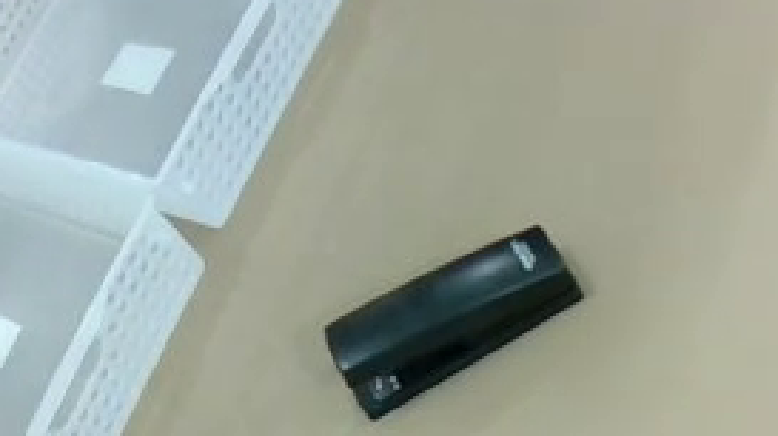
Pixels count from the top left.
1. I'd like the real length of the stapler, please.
Maybe 11.3 centimetres.
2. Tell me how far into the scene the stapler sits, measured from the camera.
The camera is 45.7 centimetres from the stapler.
